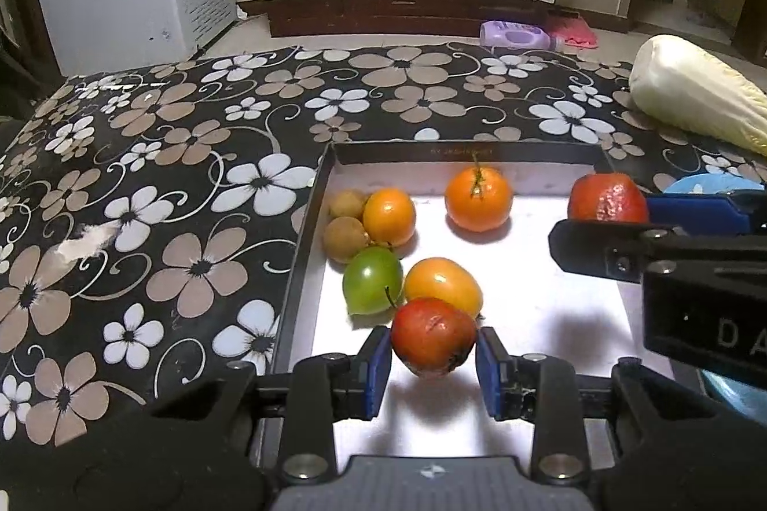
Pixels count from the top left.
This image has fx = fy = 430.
1. If a level laser beam moves upward across the image from its bottom, which of the stemmed mandarin seen at x=479, y=198 or the red fruit seen at x=434, y=341 does it cross first?
the red fruit
2. If a photographer sorted just the red fruit seen at x=434, y=341 and the orange seen at x=389, y=216 into near and far layers, would the red fruit seen at x=434, y=341 go in the foreground or the background?
the foreground
